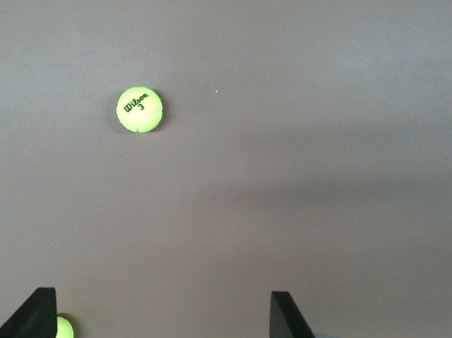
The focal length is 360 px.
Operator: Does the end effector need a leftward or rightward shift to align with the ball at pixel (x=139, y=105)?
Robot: Left
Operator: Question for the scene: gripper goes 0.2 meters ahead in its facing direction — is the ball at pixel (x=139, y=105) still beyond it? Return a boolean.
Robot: True
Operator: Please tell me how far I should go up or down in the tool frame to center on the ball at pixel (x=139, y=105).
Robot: 0.130 meters up
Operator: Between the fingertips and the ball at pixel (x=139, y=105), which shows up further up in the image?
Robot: The ball at pixel (x=139, y=105)
